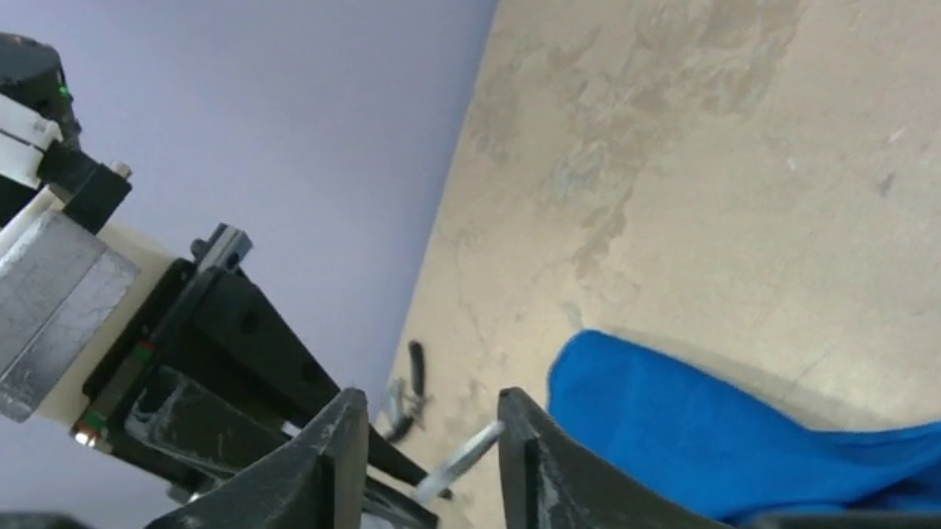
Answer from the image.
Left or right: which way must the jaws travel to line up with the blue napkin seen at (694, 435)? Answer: right
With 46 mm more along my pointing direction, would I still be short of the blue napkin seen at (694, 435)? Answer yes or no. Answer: yes
